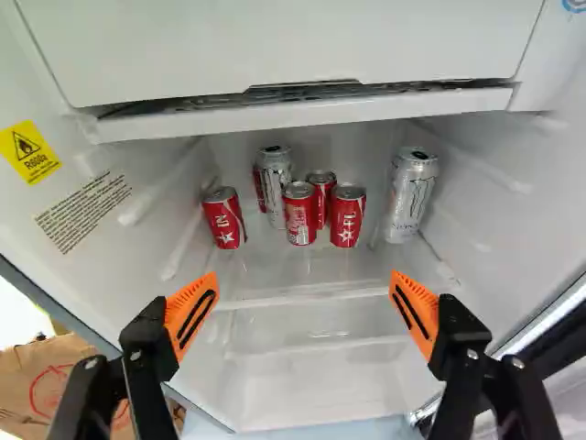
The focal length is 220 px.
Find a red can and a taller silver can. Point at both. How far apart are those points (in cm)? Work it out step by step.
Red can: at (224, 216), depth ~ 35.5 cm
Taller silver can: at (408, 195), depth ~ 32.5 cm
Offset in the image plane ~ 28.6 cm
Depth offset = 35.5 - 32.5 = 3.0 cm
Total distance = sqrt(offset in the image plane**2 + depth offset**2) = sqrt(28.6**2 + 3.0**2) = 28.8 cm
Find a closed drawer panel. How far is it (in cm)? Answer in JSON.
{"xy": [302, 46], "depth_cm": 13.9}
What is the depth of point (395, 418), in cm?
50.3
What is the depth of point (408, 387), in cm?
49.9
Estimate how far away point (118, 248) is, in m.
0.20
